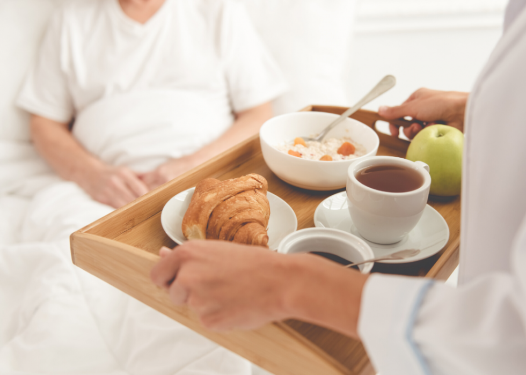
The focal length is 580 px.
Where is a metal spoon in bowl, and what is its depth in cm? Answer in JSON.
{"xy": [356, 107], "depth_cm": 83.6}
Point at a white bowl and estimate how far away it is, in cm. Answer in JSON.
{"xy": [306, 166], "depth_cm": 71.6}
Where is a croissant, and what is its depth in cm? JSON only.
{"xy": [229, 211], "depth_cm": 61.7}
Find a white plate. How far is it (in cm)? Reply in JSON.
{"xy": [275, 220], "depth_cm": 67.1}
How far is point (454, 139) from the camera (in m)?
0.74
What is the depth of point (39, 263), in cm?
83.2
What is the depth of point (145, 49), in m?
1.07
